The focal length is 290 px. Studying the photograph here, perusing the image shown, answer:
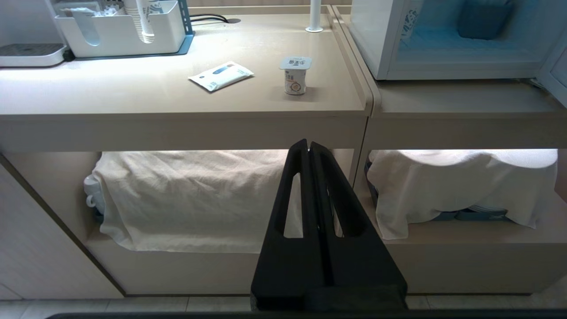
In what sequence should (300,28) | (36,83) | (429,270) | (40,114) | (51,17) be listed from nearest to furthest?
1. (40,114)
2. (36,83)
3. (51,17)
4. (300,28)
5. (429,270)

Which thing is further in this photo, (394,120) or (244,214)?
(244,214)

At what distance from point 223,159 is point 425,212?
0.660 metres

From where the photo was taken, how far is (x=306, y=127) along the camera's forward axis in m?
0.585

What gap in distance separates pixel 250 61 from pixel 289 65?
201mm

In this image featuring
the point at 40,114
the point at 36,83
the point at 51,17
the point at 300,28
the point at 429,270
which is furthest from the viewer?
the point at 429,270

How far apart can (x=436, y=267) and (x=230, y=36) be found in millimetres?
1038

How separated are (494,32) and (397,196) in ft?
1.598

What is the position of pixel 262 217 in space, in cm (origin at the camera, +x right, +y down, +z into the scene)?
(-6.6, 17.0, 88.6)

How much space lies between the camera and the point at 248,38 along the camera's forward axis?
861 mm

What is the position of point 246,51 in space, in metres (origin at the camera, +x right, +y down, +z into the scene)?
(-0.102, -0.306, 0.788)

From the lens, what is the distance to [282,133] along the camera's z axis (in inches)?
23.42

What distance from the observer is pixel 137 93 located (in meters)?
0.616

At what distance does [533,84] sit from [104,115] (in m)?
0.902

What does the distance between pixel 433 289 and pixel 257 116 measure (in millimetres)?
1032

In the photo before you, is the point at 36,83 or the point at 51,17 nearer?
the point at 36,83

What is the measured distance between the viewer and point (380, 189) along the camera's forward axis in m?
0.957

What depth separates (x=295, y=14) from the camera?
3.414 feet

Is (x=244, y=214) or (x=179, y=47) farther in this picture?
(x=244, y=214)

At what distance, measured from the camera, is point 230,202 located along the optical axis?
87.8 centimetres

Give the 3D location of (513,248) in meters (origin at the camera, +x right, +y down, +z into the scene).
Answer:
(0.742, 0.277, 0.917)

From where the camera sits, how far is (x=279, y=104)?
0.578m

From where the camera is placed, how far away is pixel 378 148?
63.3cm
